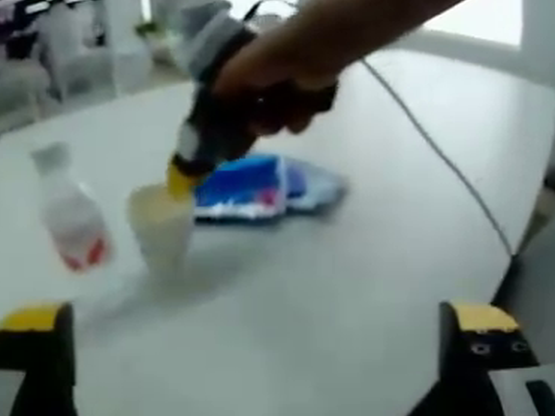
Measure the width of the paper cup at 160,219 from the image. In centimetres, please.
I'd say 5.7 centimetres.
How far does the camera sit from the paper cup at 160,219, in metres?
I'd say 0.297 metres.
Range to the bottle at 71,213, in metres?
It's 0.228 metres away.
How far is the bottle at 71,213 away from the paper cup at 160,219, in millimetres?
Approximately 92 millimetres.
